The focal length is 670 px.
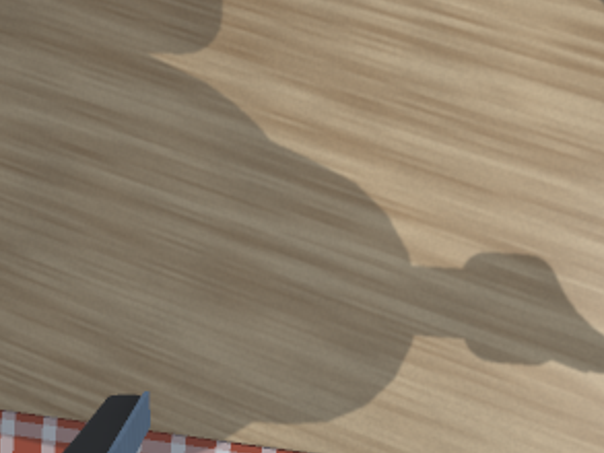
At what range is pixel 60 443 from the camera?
15.0 cm

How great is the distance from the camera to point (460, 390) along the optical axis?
13.2 cm

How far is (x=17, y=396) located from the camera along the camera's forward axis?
0.500 feet

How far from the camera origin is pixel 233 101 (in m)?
0.137

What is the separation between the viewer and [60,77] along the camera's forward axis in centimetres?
14.5
